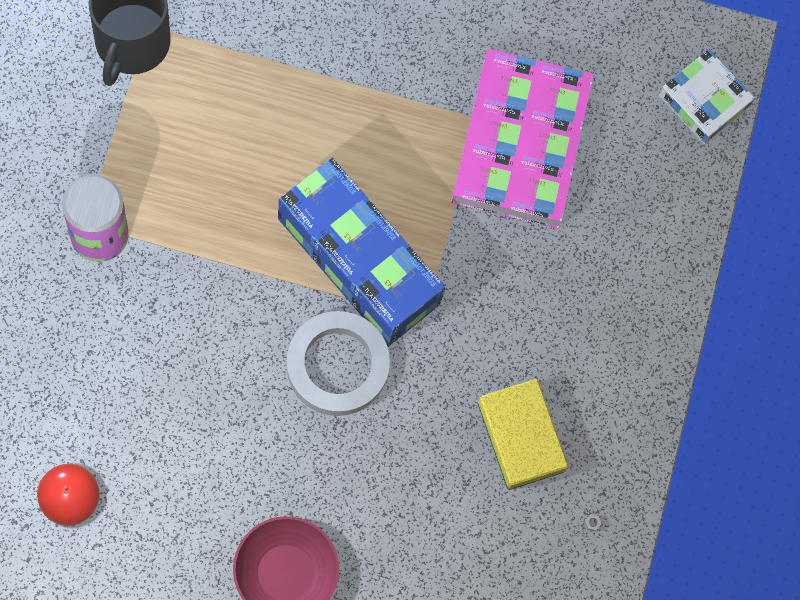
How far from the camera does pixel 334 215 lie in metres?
2.441

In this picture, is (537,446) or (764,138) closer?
(537,446)

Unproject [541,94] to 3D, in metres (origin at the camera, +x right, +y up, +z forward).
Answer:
(0.165, 0.239, 2.550)

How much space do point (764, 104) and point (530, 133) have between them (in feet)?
3.105

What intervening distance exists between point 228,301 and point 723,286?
1.059 meters

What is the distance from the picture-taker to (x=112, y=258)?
2485 millimetres

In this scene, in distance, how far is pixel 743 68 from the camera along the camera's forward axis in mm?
2607

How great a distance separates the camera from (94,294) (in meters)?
2.480

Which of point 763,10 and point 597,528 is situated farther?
point 763,10

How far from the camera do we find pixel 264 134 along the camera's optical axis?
8.342ft

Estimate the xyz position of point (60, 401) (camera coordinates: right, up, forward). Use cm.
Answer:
(-37.8, -11.3, 244.4)

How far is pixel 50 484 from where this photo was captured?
236.1cm

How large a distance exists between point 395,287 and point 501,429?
197mm

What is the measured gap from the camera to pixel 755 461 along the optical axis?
127.19 inches

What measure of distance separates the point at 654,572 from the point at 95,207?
1.171 m

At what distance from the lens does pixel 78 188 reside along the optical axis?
7.817ft
